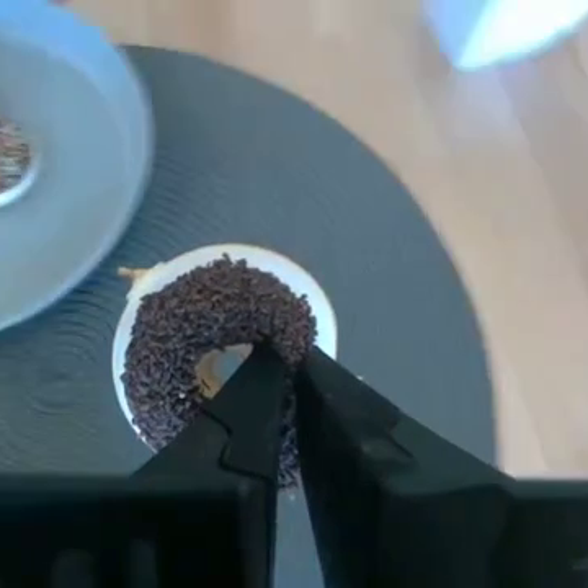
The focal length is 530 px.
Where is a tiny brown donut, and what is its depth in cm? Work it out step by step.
Location: (227, 307)
Edges: (126, 388), (288, 289)
Size in the image = √((288 − 126)² + (388 − 289)²) = 190 px
Real size ≈ 3.9 cm
Depth = focal length × real size / size in the image = 530 × 3.9 / 190 = 10.9 cm
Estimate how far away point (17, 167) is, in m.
0.242
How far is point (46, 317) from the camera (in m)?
0.234
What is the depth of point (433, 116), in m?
0.282
